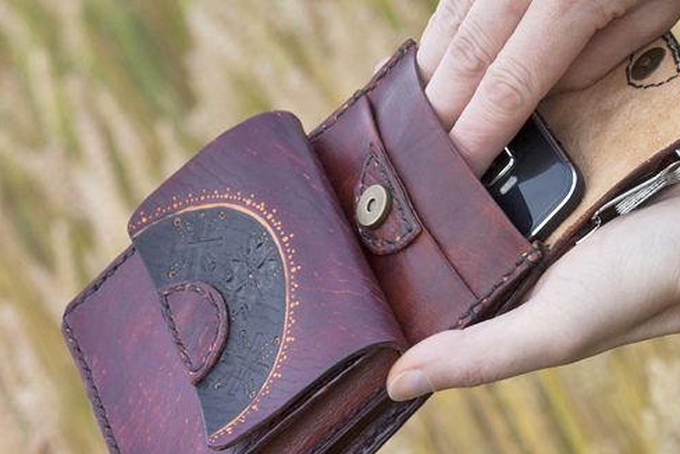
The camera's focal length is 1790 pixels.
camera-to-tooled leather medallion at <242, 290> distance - 62.6 centimeters.
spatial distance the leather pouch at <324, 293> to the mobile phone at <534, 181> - 8.2 centimeters.
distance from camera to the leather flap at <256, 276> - 62.5 centimeters.
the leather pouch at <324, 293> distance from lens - 61.0 centimeters.
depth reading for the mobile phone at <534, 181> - 61.8 centimeters.
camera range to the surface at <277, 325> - 61.2 centimeters.
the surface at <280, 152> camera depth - 64.1 centimeters.
